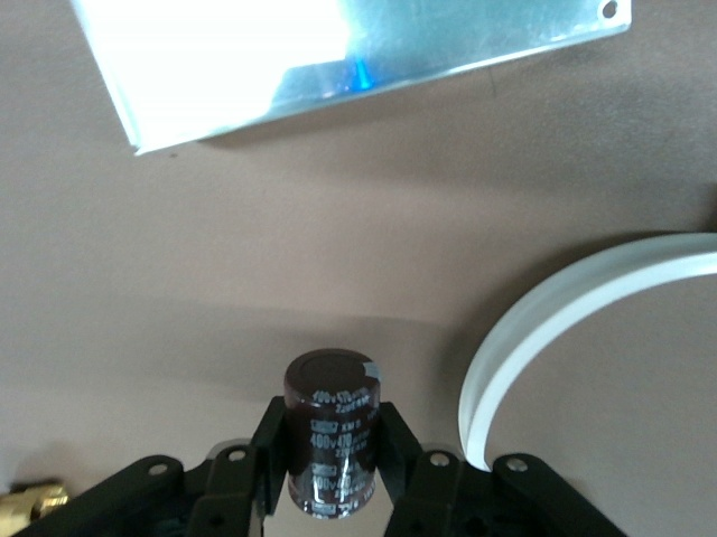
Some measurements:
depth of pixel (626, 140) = 145 mm
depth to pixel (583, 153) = 148 mm
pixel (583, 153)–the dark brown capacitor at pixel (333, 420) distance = 121 mm
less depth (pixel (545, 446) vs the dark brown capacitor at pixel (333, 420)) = the dark brown capacitor at pixel (333, 420)
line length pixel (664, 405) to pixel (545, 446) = 53 mm
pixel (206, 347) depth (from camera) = 187 mm
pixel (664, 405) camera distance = 185 mm
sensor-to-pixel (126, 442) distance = 211 mm
